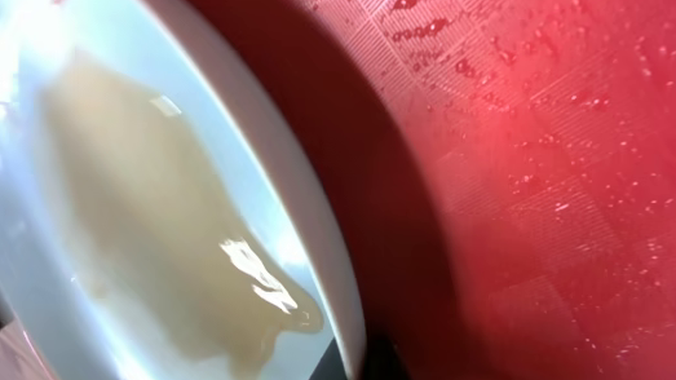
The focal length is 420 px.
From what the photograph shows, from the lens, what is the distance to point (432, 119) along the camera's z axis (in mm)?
68

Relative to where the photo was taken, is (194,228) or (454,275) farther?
(194,228)

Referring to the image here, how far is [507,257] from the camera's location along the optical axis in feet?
0.223

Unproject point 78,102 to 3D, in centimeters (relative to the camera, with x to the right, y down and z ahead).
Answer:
(-7.4, -2.5, 12.4)

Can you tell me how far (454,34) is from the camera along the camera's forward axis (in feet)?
0.200

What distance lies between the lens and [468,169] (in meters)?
0.067

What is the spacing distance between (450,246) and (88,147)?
11.2 cm

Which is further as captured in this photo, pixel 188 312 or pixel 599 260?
pixel 188 312

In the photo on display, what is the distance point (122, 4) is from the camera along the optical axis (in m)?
0.095

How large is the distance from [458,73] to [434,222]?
0.026 m

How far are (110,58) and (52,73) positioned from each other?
0.033 metres

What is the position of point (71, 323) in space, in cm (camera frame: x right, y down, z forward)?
(-10.5, 5.3, 17.0)

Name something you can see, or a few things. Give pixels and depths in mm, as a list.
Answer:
- red tray floor (571, 162): 57 mm

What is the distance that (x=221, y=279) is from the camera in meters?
0.115

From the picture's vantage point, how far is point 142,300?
0.146m

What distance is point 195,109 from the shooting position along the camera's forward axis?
0.095m

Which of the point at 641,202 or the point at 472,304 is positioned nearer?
the point at 641,202

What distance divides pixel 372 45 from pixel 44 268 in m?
0.165
